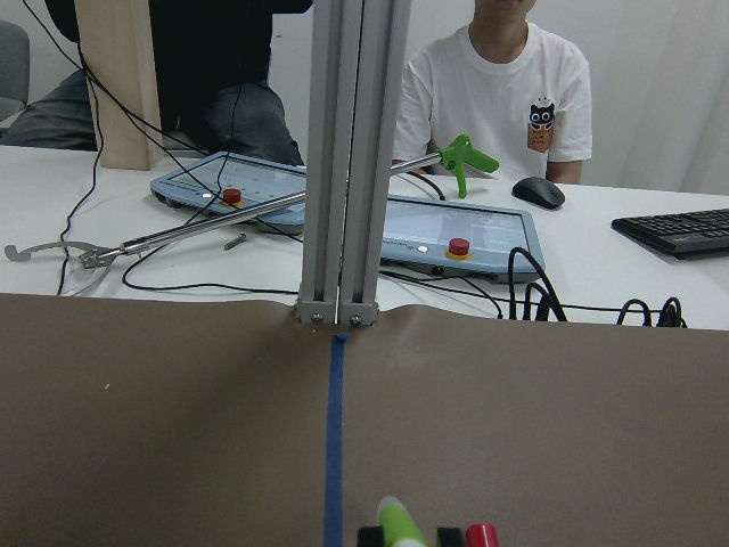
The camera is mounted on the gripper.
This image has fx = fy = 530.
distance from pixel [533, 105] to pixel [351, 227]?
A: 479 mm
B: 220 mm
C: 1044 mm
=> C: 1044 mm
Checking: how far is pixel [483, 364] from my camera right now?
A: 430 mm
B: 769 mm
C: 1375 mm
D: 2458 mm
=> A: 430 mm
which is nearer, pixel [533, 105] or pixel [109, 334]
A: pixel [533, 105]
B: pixel [109, 334]
=> B: pixel [109, 334]
In terms of depth, which comes first from the camera: pixel [123, 291] or pixel [554, 111]?
A: pixel [554, 111]
B: pixel [123, 291]
=> B: pixel [123, 291]
what depth is pixel [247, 388] at
A: 381 mm
B: 576 mm
=> A: 381 mm
If I'm looking through this camera, how far away is pixel [351, 227]?
A: 699 mm
B: 406 mm
=> B: 406 mm
